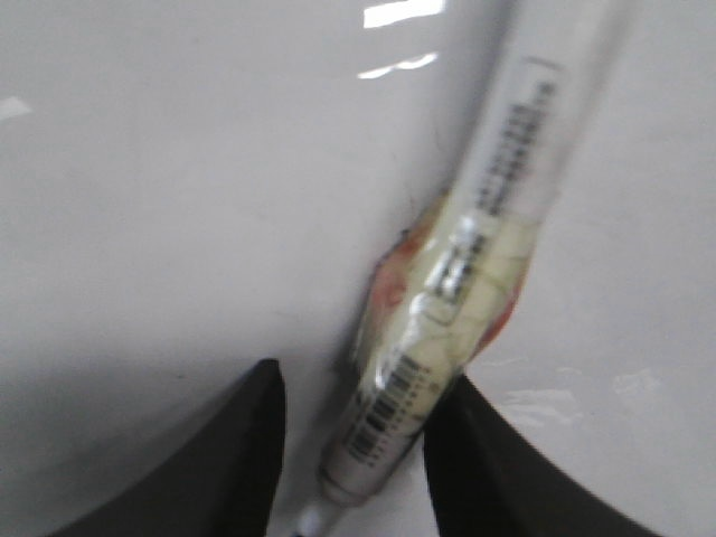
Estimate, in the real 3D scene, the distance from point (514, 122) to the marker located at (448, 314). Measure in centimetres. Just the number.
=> 3
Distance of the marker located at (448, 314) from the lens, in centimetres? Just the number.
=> 9
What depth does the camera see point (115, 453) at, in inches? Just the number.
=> 4
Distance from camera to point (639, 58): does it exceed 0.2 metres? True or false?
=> False.
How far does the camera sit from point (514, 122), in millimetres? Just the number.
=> 84
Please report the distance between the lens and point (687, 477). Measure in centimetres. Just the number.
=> 14
